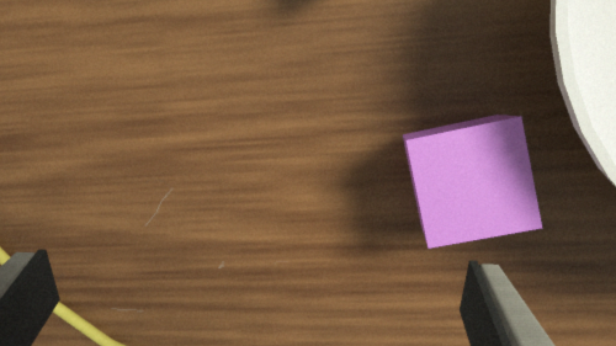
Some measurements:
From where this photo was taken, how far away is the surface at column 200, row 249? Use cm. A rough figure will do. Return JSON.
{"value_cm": 22}
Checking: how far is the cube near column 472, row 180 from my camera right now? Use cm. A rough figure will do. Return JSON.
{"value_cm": 17}
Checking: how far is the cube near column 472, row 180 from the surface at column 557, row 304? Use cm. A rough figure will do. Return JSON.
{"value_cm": 7}
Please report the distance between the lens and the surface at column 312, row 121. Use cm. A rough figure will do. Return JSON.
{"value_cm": 21}
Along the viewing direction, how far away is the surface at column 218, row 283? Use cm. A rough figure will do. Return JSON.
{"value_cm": 22}
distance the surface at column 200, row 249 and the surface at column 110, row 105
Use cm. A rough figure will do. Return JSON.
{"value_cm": 7}
